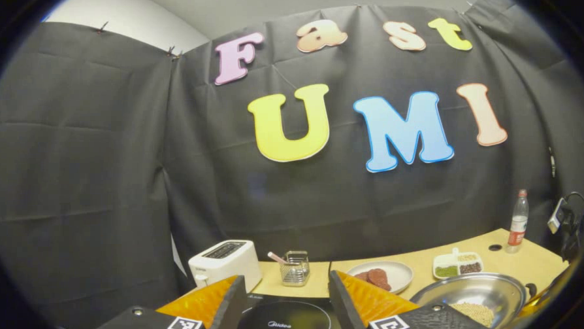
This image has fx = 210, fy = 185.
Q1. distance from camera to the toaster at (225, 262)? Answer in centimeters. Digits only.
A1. 47.9

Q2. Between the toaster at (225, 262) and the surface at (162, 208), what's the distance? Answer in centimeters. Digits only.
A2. 60.8

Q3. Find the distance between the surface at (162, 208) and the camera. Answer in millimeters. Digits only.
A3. 868

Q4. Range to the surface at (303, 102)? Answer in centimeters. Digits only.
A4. 83.1

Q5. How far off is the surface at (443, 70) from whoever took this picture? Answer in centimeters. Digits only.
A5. 66.4

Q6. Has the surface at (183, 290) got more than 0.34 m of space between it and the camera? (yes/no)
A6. Yes

